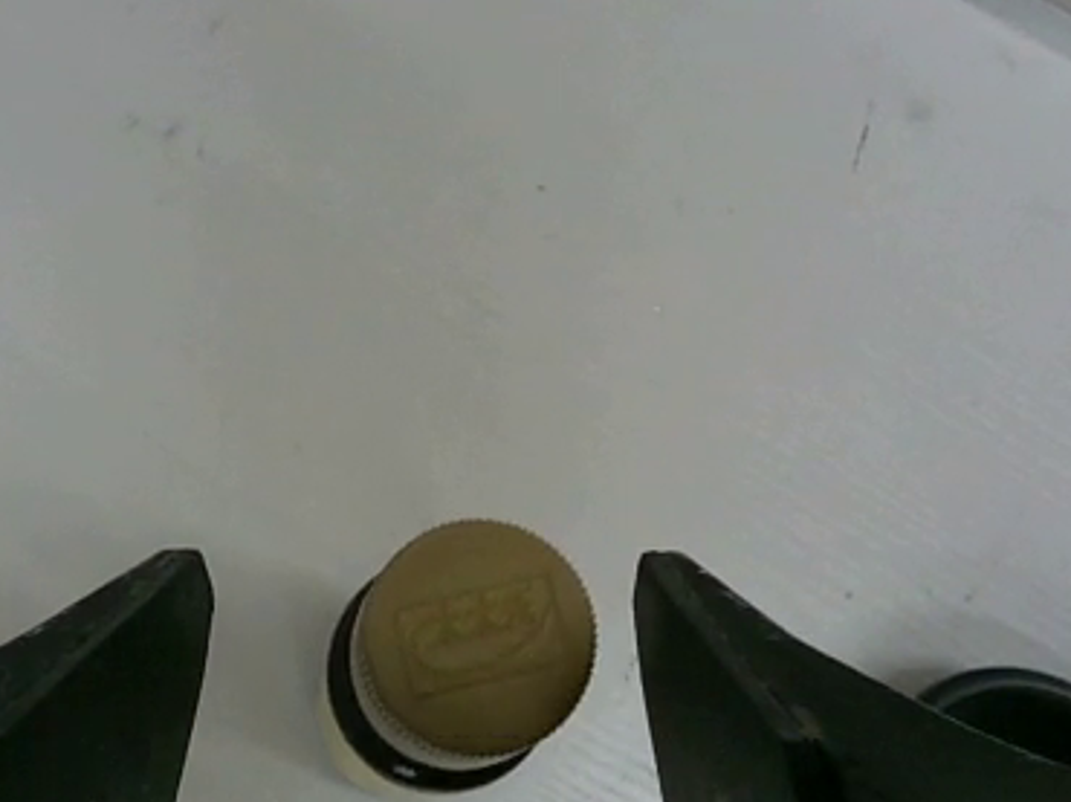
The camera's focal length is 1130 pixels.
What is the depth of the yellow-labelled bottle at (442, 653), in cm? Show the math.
Actual span ~ 2.7 cm
Endpoints: (370, 581), (534, 745)
Apparent span = sqrt((534 - 370)**2 + (745 - 581)**2) = 232 px
Distance = focal length * actual span / apparent span = 1130 * 2.7 / 232 = 13.2 cm
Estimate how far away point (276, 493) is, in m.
0.29
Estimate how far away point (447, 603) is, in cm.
13.1
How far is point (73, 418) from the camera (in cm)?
28.6
